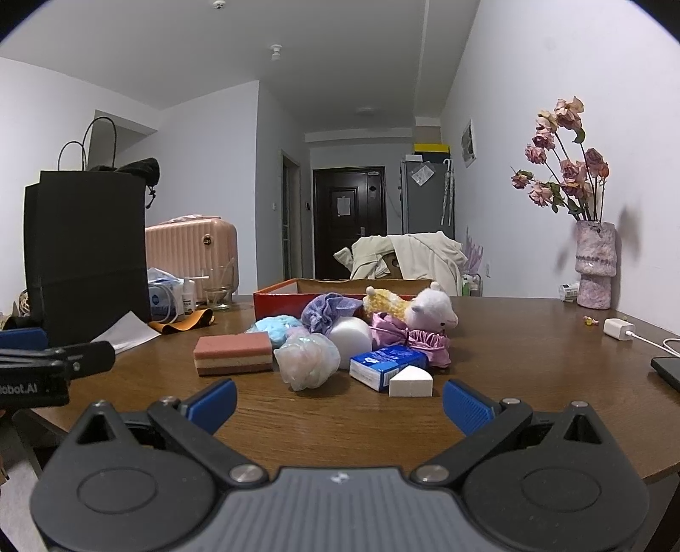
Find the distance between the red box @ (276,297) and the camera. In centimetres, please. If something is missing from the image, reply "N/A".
53.2 cm or so.
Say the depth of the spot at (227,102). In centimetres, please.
Roughly 272.4 cm from the viewpoint.
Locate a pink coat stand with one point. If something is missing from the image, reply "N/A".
N/A
